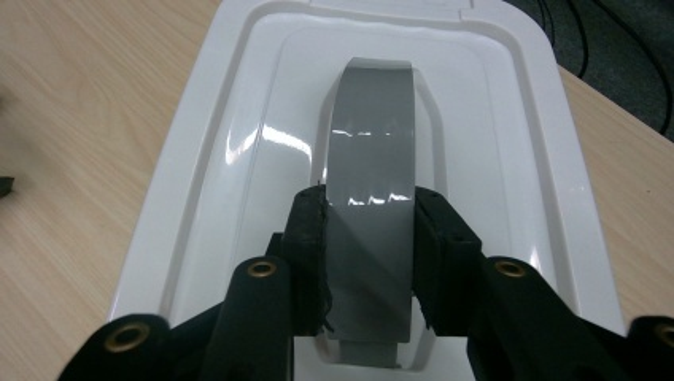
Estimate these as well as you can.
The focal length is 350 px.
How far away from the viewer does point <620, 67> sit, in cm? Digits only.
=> 111.8
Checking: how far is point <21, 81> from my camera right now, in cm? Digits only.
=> 31.8
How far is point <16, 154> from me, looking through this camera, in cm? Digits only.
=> 29.8
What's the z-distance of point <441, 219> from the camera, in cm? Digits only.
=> 8.4
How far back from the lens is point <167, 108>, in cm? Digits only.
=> 31.5
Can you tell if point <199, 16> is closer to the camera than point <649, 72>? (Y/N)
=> Y
